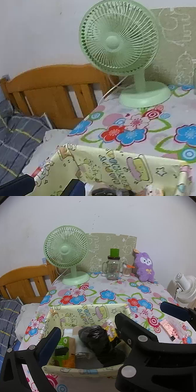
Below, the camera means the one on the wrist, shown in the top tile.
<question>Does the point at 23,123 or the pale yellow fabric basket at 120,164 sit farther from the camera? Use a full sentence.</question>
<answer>Comparing the point at 23,123 with the pale yellow fabric basket at 120,164, the object at greater depth is the point at 23,123.</answer>
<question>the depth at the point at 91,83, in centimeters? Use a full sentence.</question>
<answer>Along the camera's viewing axis, the point at 91,83 is 78.9 centimeters out.</answer>
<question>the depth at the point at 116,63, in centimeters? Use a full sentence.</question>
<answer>The depth of the point at 116,63 is 46.5 centimeters.</answer>
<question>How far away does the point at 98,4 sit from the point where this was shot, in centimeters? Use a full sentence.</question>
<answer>The camera sees the point at 98,4 at a depth of 42.3 centimeters.</answer>
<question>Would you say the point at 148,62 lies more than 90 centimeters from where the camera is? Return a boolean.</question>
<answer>False</answer>
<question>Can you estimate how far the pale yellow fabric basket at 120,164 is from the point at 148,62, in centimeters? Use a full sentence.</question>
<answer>The direct distance between the point at 148,62 and the pale yellow fabric basket at 120,164 works out to 30.4 centimeters.</answer>
